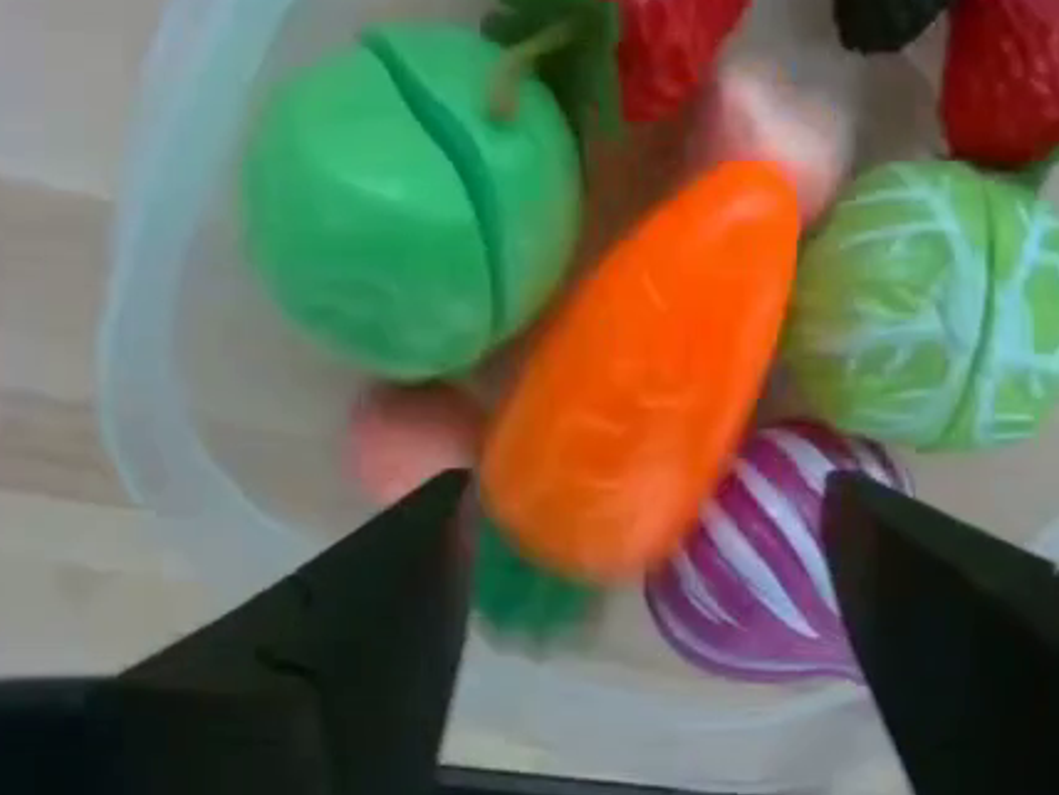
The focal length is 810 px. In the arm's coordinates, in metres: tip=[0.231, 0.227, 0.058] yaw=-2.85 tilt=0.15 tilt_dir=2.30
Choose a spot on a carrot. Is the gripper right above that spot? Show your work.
Carrot: pixel (637, 382)
Where the gripper would land: (664, 457)
Gap right in the picture ≈ -0.004 m
Gap up in the picture ≈ 0.011 m
Picture right, in the arm's axes = (cos(yaw), sin(yaw)) = (cos(-2.85), sin(-2.85)) = (-0.958, -0.287)
Picture up, in the arm's axes = (-sin(yaw), cos(yaw)) = (0.287, -0.958)
Move = gap right × picture right + gap up × picture up = -0.004 × (-0.958, -0.287) + 0.011 × (0.287, -0.958) = (0.007, -0.009) m
New position = tip + move = (0.231, 0.227) + (0.007, -0.009) = (0.238, 0.218) m
Distance to move = √(0.007² + (-0.009)²) = 0.011 m
Lined up (within 0.02 m)? 0.011 < 0.02, so yes
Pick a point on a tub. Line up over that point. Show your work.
Tub: pixel (179, 221)
Where the gripper would land: (664, 457)
Gap right in the picture ≈ -0.085 m
Gap up in the picture ≈ 0.021 m
Picture right, in the arm's axes = (cos(yaw), sin(yaw)) = (cos(-2.85), sin(-2.85)) = (-0.958, -0.287)
Picture up, in the arm's axes = (-sin(yaw), cos(yaw)) = (0.287, -0.958)
Move = gap right × picture right + gap up × picture up = -0.085 × (-0.958, -0.287) + 0.021 × (0.287, -0.958) = (0.087, 0.004) m
New position = tip + move = (0.231, 0.227) + (0.087, 0.004) = (0.318, 0.231) m
Distance to move = √(0.087² + 0.004²) = 0.087 m
Already lined up (within 0.02 m)? 0.087 ≥ 0.02, so no
